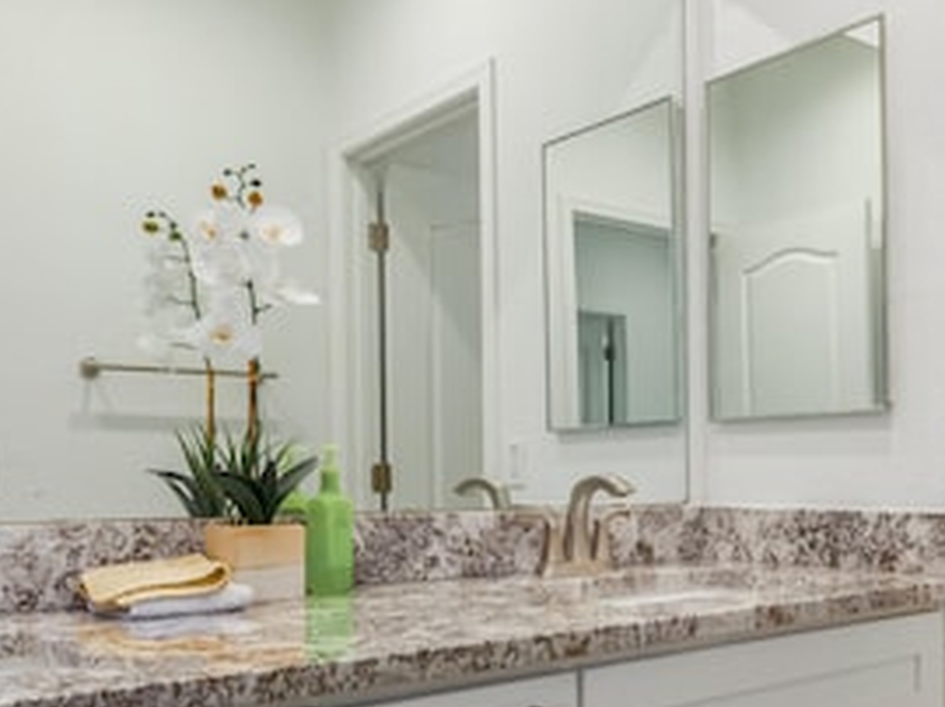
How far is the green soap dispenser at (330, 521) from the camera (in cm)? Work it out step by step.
Opposite edges: (328, 447), (332, 597)
Actual span ≈ 22.2 cm
Span in the image = √((332 - 328)² + (597 - 447)²) = 150 px
Focal length ≈ 1030 px
Distance = focal length · actual span / span in the image = 1030 · 22.2 / 150 = 152.4 cm
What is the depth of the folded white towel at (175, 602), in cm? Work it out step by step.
Opposite edges: (98, 615), (254, 594)
Actual span ≈ 18.9 cm
Span in the image = √((254 - 98)² + (615 - 594)²) = 157 px
Distance = focal length · actual span / span in the image = 1030 · 18.9 / 157 = 124.0 cm
